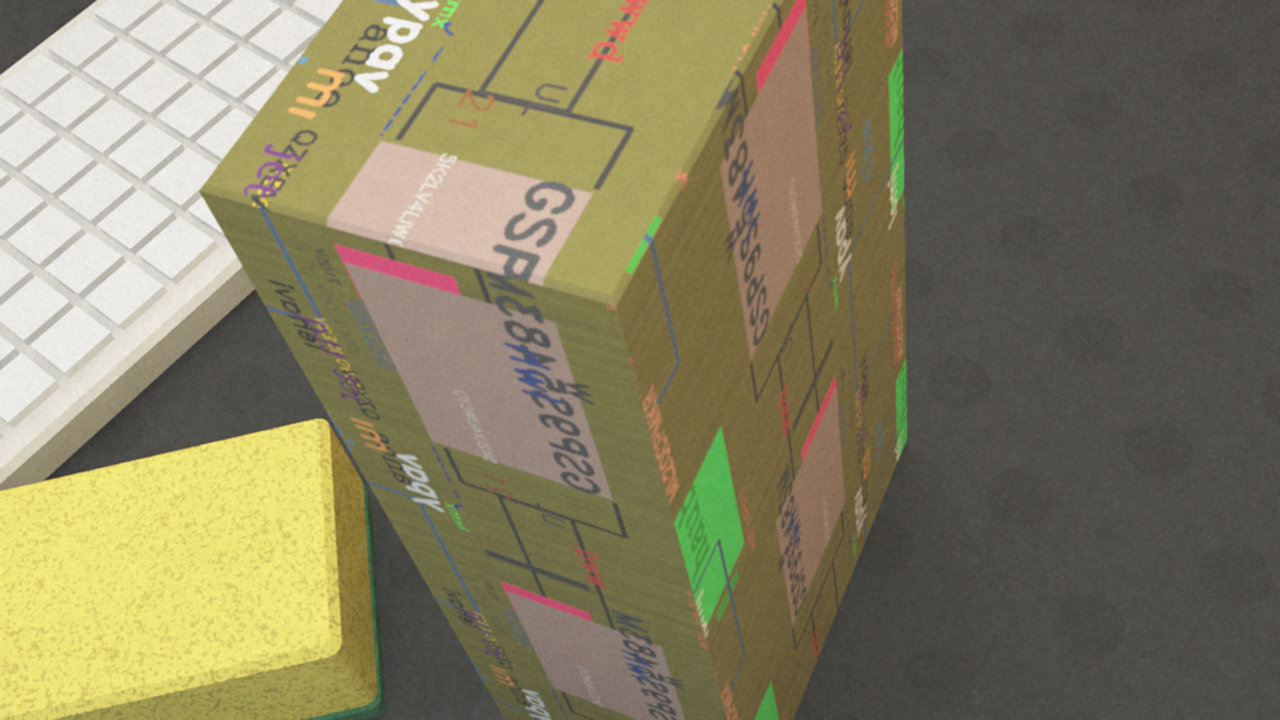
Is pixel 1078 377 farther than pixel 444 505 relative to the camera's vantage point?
Yes

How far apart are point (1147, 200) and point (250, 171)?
277 mm

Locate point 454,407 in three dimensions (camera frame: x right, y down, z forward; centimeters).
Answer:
(-2.7, 0.7, 21.9)

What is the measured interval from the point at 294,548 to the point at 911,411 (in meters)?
0.152

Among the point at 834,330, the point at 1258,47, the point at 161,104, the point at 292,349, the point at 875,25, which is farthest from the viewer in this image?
the point at 161,104

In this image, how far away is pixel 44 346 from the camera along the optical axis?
0.409 meters

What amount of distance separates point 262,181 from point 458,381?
3.8 centimetres

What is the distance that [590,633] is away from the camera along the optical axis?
0.894 feet

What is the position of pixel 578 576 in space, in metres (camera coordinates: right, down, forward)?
(-0.010, 0.036, 0.252)

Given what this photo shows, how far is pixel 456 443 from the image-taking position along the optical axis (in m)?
0.229

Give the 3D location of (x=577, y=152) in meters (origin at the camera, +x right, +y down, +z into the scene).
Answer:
(-0.008, -0.026, 0.191)

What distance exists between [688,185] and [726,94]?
0.046ft

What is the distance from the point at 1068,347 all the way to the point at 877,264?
0.354 ft

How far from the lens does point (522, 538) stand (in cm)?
24.9

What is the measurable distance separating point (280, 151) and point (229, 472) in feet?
0.554

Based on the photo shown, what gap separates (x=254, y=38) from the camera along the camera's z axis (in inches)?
18.46

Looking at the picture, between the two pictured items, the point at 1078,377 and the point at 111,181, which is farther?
the point at 111,181

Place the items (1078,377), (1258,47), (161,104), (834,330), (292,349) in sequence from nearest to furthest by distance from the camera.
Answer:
1. (292,349)
2. (834,330)
3. (1078,377)
4. (1258,47)
5. (161,104)

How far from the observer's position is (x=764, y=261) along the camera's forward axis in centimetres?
22.5

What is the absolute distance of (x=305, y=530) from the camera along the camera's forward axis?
33.9 centimetres

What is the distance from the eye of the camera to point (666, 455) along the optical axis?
207 mm

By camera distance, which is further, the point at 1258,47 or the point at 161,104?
the point at 161,104

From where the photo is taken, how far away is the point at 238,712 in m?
0.336
